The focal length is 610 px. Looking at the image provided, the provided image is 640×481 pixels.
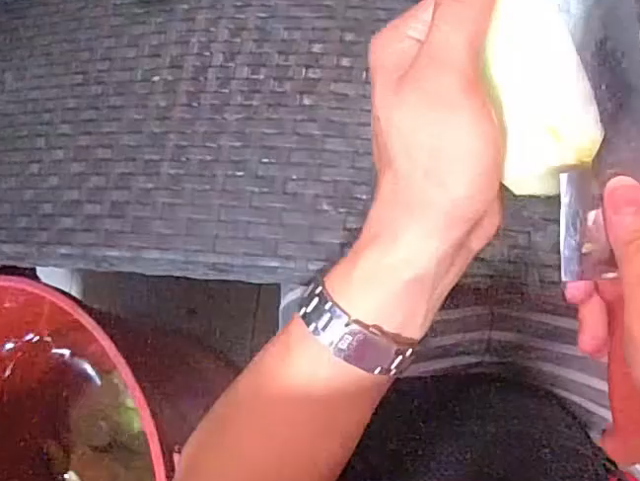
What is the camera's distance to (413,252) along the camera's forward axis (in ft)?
0.813

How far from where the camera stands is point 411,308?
271mm

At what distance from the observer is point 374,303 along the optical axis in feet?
0.871

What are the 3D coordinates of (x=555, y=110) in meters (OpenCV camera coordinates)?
(0.097, -0.058, 0.240)

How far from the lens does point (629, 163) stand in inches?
9.51

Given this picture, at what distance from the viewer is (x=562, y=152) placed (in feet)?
0.801

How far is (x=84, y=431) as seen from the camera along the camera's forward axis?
2.697 ft

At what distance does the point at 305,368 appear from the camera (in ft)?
0.938

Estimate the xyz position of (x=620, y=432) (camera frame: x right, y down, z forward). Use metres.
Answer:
(0.158, 0.097, 0.281)

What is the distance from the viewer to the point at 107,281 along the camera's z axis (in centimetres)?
110.6

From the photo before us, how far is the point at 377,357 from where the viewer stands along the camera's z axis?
27.5 centimetres
